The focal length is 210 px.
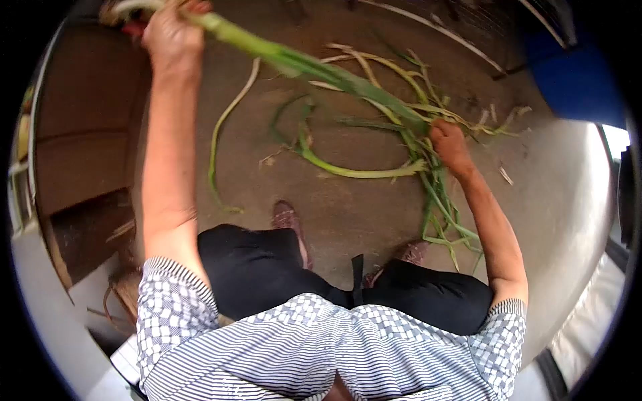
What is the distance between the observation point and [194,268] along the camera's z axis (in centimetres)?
17.4

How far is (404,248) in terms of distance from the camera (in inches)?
21.54

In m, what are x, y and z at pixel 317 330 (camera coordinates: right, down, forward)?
(-0.005, 0.161, 0.213)

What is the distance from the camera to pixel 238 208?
24.00 inches

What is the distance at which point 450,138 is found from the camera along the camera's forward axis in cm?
26.9

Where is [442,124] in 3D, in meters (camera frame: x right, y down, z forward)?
(0.203, -0.125, 0.288)

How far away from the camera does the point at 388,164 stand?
1.641 feet

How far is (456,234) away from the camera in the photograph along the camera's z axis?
19.76 inches

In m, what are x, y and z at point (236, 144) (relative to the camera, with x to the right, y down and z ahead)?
(-0.254, -0.162, 0.565)

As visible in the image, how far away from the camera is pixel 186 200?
0.207m

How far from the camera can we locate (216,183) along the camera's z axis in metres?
0.607

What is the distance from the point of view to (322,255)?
596mm
